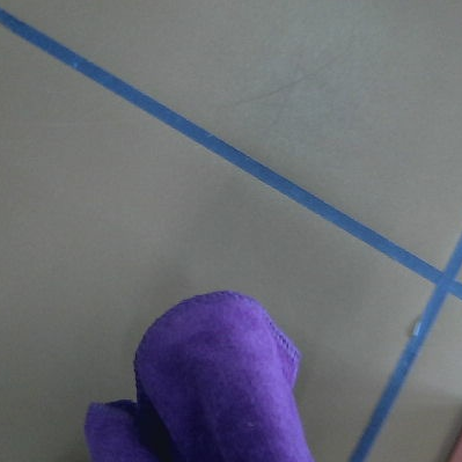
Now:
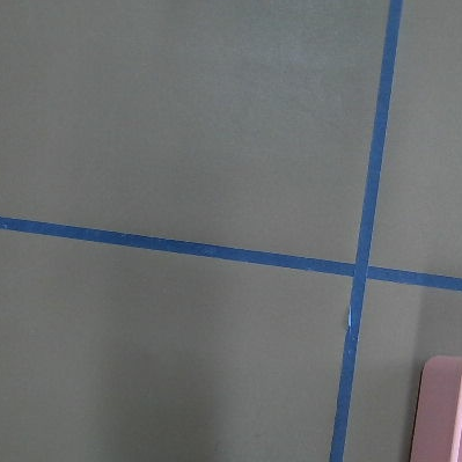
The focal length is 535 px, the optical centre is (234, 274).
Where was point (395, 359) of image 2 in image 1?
[448, 390]
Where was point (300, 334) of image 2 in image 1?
[360, 323]
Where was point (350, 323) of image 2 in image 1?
[415, 332]
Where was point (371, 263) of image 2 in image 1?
[458, 278]
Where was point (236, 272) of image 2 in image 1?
[316, 228]
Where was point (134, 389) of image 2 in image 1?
[152, 312]
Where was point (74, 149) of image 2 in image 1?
[190, 19]
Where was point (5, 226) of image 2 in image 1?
[74, 64]
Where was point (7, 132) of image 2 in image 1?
out of view
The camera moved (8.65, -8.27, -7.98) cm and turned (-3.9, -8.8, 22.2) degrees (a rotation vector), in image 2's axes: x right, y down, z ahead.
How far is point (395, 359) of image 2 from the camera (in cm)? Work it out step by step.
In image 1: (448, 390)
Lens distortion: small
Corrected for the turn = (448, 390) rotated by (3.9, 8.8, -22.2) degrees = (571, 249)
Shift in x = 571 - 395 = 176 px
Pixels from centre = 571 - 234 = 337 px
Depth = (focal length · move right - pixels from centre · move ahead) / shift = (535 · 8.65 - 337 · (-7.98)) / 176 = (4627.75 - (-2689.26)) / 176 = 7317.01 / 176 = 41.6 cm
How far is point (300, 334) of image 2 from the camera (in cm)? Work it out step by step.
In image 1: (360, 323)
Lens distortion: small
Corrected for the turn = (360, 323) rotated by (3.9, 8.8, -22.2) degrees = (451, 219)
Shift in x = 451 - 300 = 151 px
Pixels from centre = 451 - 234 = 217 px
Depth = (focal length · move right - pixels from centre · move ahead) / shift = (535 · 8.65 - 217 · (-7.98)) / 151 = (4627.75 - (-1731.66)) / 151 = 6359.41 / 151 = 42.1 cm
